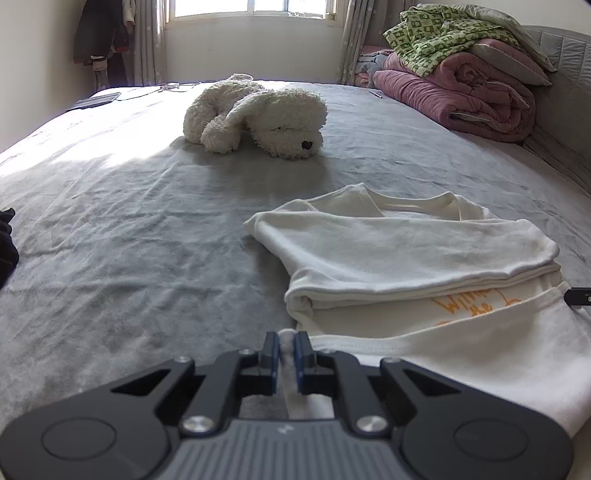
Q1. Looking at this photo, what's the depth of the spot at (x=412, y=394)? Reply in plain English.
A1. I'd estimate 2.6 inches.

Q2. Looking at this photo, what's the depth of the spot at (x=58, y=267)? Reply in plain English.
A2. I'd estimate 8.7 inches.

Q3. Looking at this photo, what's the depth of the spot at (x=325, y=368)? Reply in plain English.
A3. I'd estimate 3.9 inches.

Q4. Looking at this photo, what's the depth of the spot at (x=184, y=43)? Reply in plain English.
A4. I'd estimate 76.3 inches.

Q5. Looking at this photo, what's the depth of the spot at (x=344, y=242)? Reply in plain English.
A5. I'd estimate 10.3 inches.

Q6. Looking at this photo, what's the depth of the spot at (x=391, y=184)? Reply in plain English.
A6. I'd estimate 16.4 inches.

